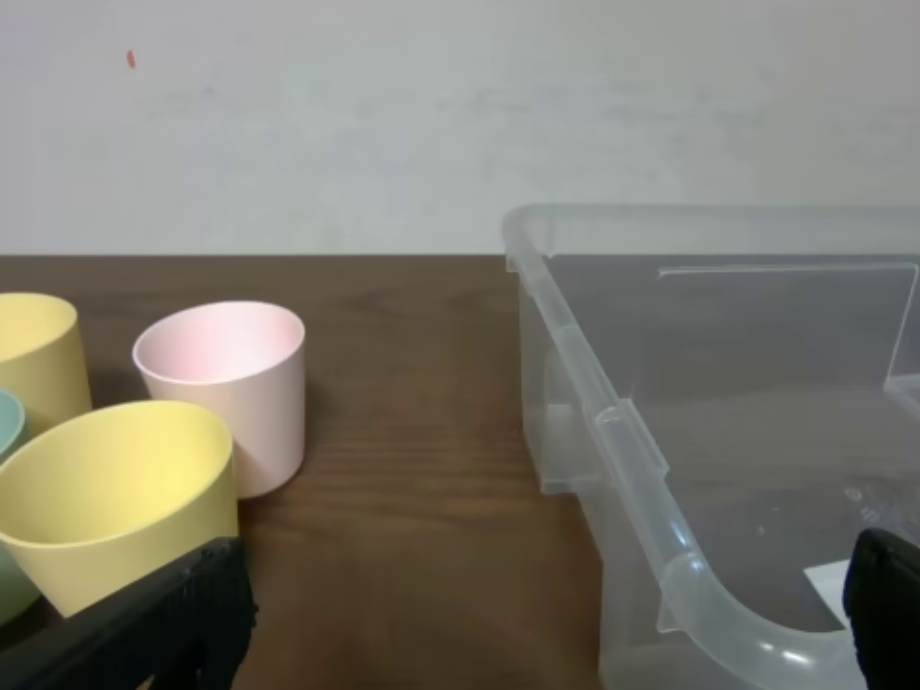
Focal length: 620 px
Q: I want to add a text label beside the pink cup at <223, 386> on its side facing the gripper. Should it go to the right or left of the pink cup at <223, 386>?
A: right
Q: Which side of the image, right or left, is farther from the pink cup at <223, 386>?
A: right
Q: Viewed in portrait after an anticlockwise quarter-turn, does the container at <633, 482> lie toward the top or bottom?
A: top
